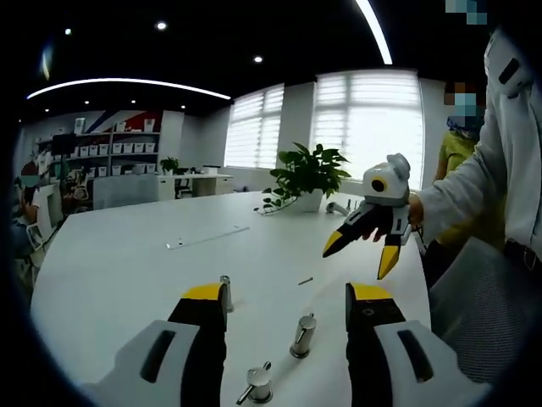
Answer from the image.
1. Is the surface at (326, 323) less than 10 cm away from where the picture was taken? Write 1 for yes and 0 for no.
0
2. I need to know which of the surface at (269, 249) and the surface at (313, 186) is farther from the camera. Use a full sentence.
Of the pair the surface at (269, 249) and the surface at (313, 186), the one farther out is the surface at (313, 186).
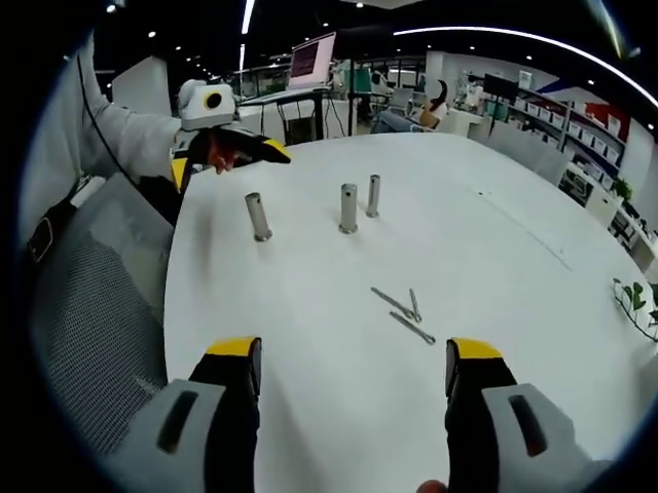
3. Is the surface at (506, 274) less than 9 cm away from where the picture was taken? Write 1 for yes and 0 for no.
0
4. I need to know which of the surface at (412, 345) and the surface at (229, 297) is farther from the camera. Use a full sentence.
Of the pair the surface at (412, 345) and the surface at (229, 297), the one farther out is the surface at (229, 297).
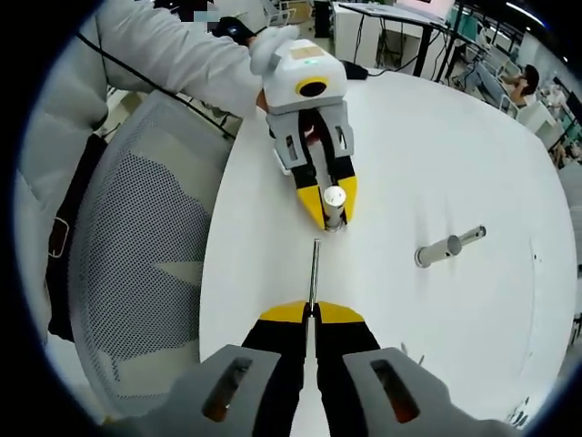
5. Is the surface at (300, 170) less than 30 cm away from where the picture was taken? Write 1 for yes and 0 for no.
1
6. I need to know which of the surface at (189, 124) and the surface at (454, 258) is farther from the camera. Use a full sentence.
Of the pair the surface at (189, 124) and the surface at (454, 258), the one farther out is the surface at (189, 124).
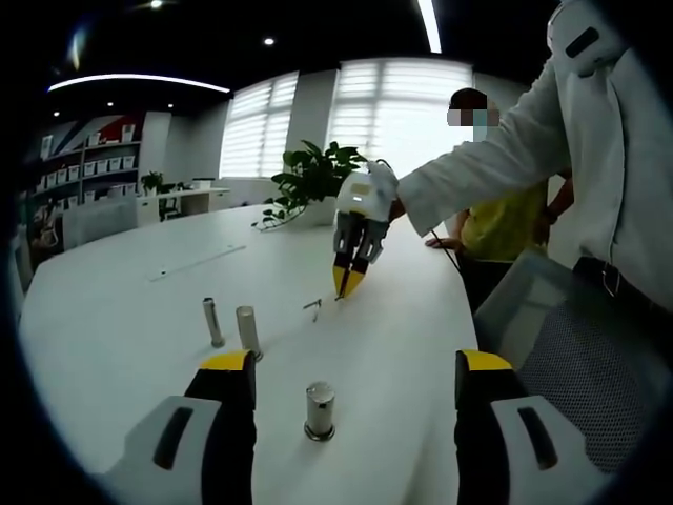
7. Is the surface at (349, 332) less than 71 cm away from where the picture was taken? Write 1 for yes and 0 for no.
1
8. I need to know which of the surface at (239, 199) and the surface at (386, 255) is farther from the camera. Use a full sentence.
Of the pair the surface at (239, 199) and the surface at (386, 255), the one farther out is the surface at (239, 199).
